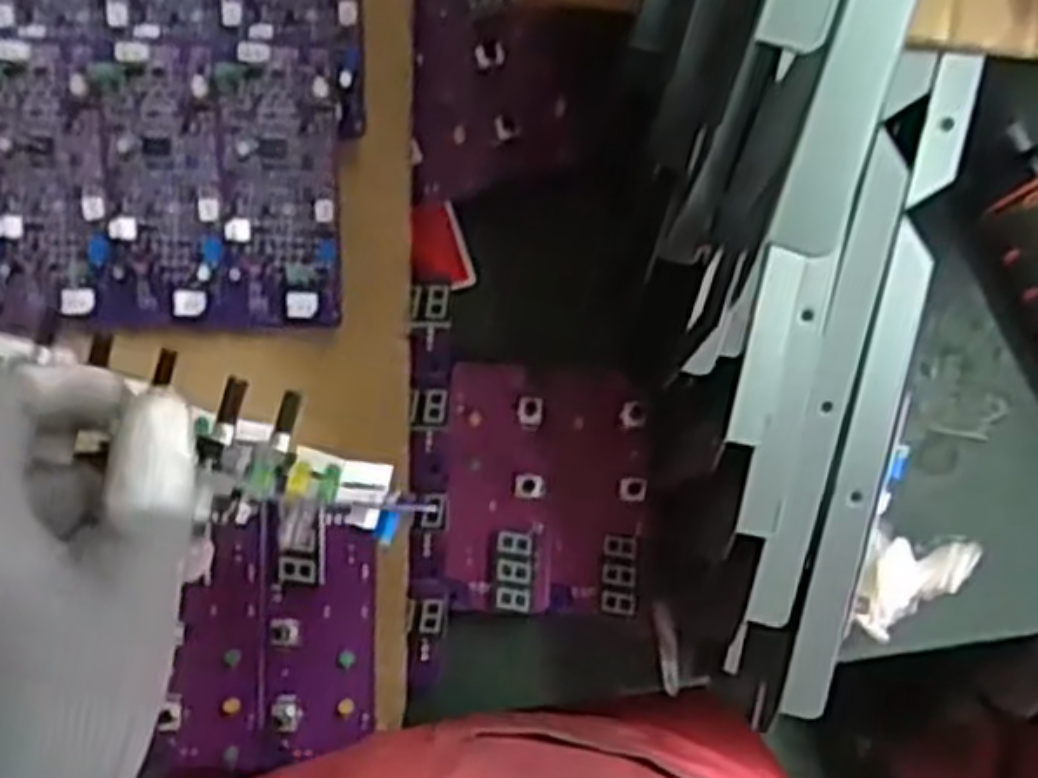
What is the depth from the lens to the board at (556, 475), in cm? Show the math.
Opposite edges: (541, 369), (541, 614)
True size across the view ≈ 11.2 cm
Size in the image = 614 − 369 = 245 px
Focal length ≈ 1180 px
Depth = focal length × true size ÷ size in the image = 1180 × 11.2 ÷ 245 = 53.9 cm
